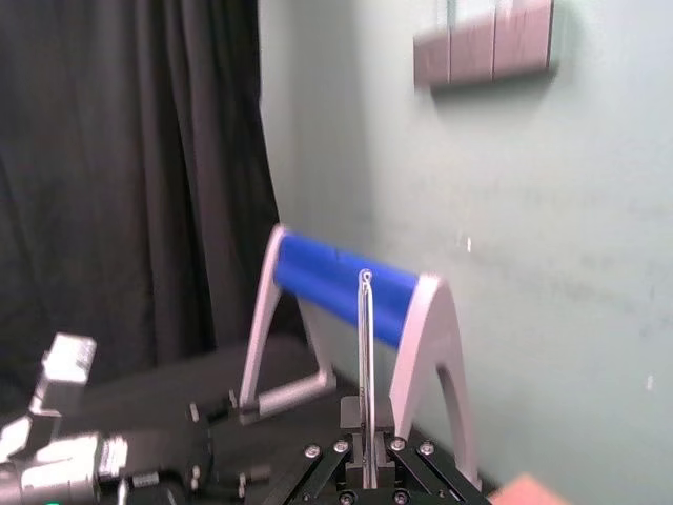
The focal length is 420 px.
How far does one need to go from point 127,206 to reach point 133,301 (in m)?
0.248

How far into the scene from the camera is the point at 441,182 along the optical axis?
81.4 cm

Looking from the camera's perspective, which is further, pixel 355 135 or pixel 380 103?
pixel 355 135

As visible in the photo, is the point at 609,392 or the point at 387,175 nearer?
the point at 609,392

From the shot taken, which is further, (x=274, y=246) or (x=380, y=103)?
(x=380, y=103)

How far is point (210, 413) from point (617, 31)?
67.2cm

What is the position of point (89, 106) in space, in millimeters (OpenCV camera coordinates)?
(-623, -379, 1019)

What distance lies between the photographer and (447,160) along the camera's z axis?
789mm

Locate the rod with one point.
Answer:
(367,348)

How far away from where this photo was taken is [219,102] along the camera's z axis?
2.981ft

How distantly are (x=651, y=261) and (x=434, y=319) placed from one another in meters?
0.377

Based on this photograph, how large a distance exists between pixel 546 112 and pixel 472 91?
0.477 ft

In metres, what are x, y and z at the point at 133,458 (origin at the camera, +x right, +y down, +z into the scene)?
(-0.188, 0.180, 0.372)

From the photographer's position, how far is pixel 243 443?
1.836 feet

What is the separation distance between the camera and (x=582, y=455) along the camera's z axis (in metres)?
0.667

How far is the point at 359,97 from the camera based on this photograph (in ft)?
3.178

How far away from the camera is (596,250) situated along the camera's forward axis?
1.945ft

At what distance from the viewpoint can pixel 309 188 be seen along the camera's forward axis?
1.234 meters
